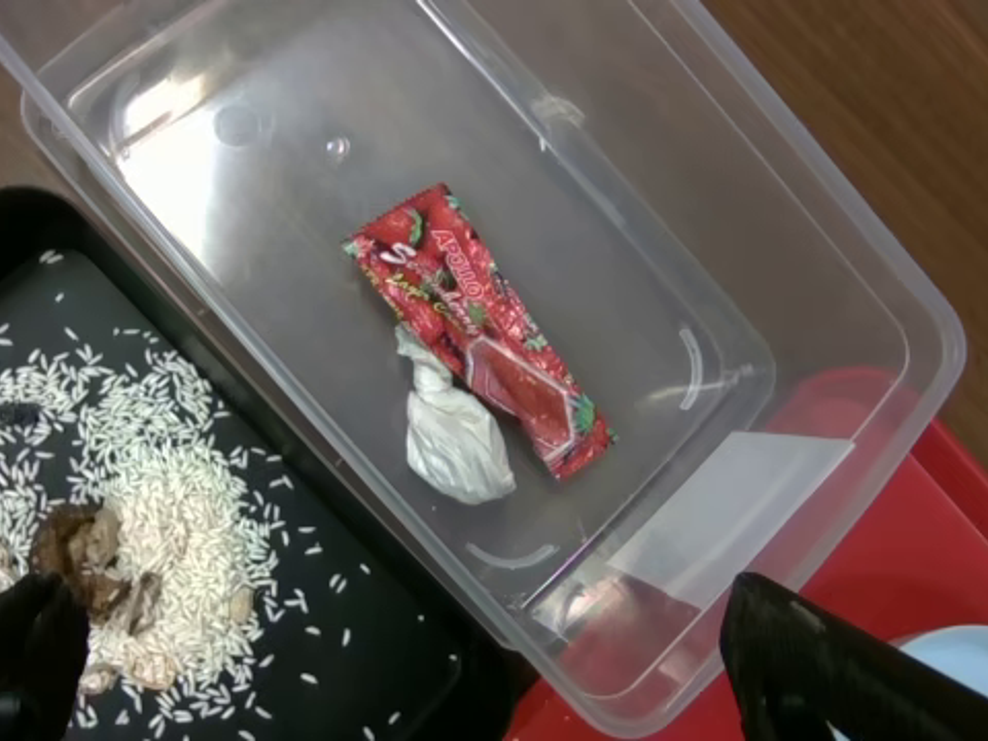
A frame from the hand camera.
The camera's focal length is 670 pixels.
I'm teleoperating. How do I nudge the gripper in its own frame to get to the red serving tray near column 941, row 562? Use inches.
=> Right 10.4in, down 6.1in, forward 7.2in
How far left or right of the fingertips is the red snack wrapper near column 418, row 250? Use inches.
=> Right 0.2in
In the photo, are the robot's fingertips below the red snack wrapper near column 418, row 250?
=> Yes
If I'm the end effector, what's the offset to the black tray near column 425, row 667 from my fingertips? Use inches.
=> Right 0.3in, down 6.3in, forward 4.9in
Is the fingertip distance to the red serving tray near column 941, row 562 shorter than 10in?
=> No
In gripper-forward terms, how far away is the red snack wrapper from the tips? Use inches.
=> 8.0in
